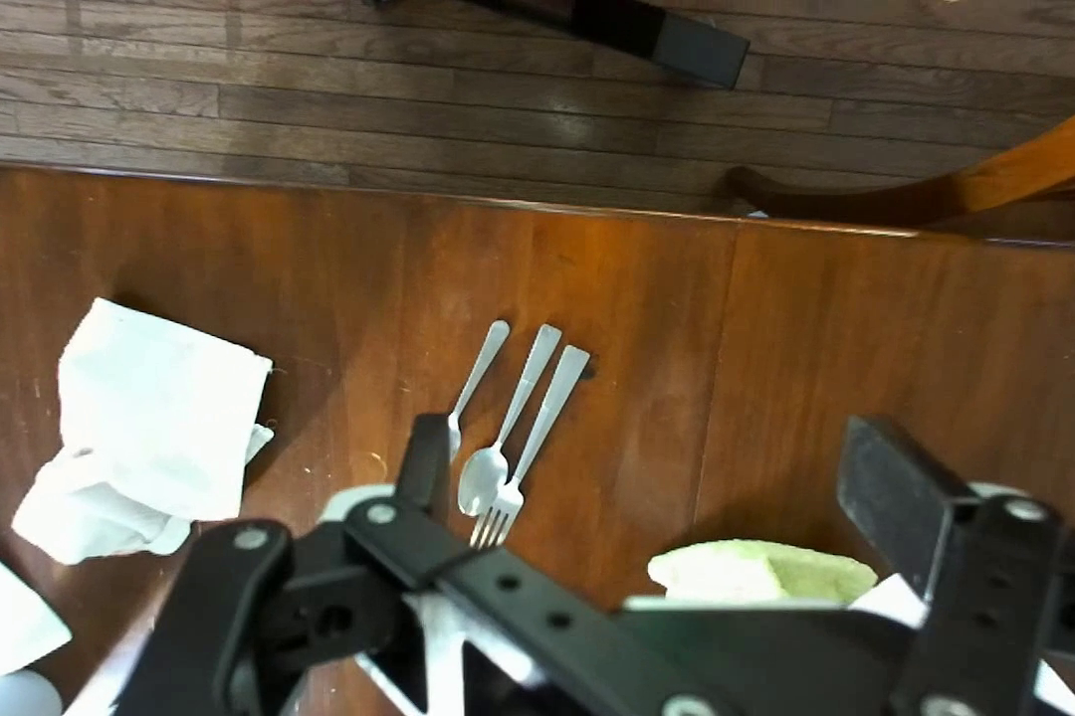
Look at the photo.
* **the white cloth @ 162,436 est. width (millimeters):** 136
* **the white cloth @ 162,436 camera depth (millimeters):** 550
